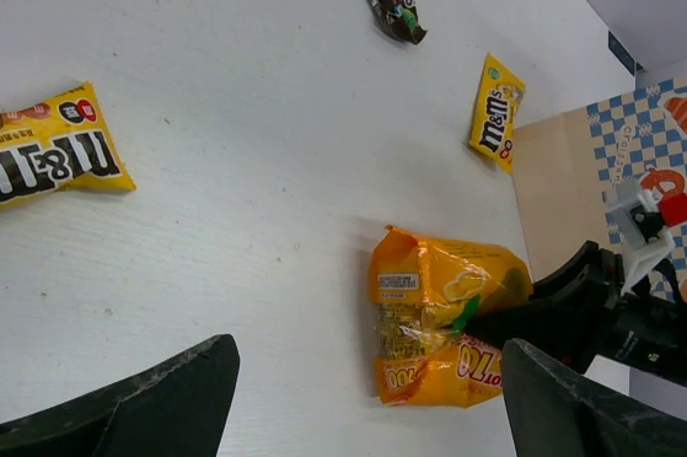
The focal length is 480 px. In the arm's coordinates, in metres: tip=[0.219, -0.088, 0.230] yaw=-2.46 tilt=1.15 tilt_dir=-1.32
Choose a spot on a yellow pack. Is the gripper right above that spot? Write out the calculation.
Yellow pack: pixel (55, 141)
Where the gripper would land: (144, 342)
Error right in the picture ≈ -0.061 m
Error up in the picture ≈ 0.106 m
Picture right, in the arm's axes = (cos(yaw), sin(yaw)) = (cos(-2.46), sin(-2.46)) = (-0.777, -0.630)
Picture up, in the arm's axes = (-sin(yaw), cos(yaw)) = (0.630, -0.777)
Move = error right × picture right + error up × picture up = -0.061 × (-0.777, -0.630) + 0.106 × (0.630, -0.777) = (0.114, -0.044) m
Target = tip + move = (0.219, -0.088) + (0.114, -0.044) = (0.333, -0.132) m
Length of the move = √(0.114² + (-0.044)²) = 0.122 m
Lined up (within 0.02 m)? 0.122 ≥ 0.02, so no
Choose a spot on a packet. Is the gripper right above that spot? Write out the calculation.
Packet: pixel (430, 283)
Where the gripper would land: (144, 342)
Error right in the picture ≈ 0.188 m
Error up in the picture ≈ 0.047 m
Picture right, in the arm's axes = (cos(yaw), sin(yaw)) = (cos(-2.46), sin(-2.46)) = (-0.777, -0.630)
Picture up, in the arm's axes = (-sin(yaw), cos(yaw)) = (0.630, -0.777)
Move = error right × picture right + error up × picture up = 0.188 × (-0.777, -0.630) + 0.047 × (0.630, -0.777) = (-0.116, -0.155) m
Target = tip + move = (0.219, -0.088) + (-0.116, -0.155) = (0.103, -0.243) m
Length of the move = √((-0.116)² + (-0.155)²) = 0.194 m
Lined up (within 0.02 m)? 0.194 ≥ 0.02, so no
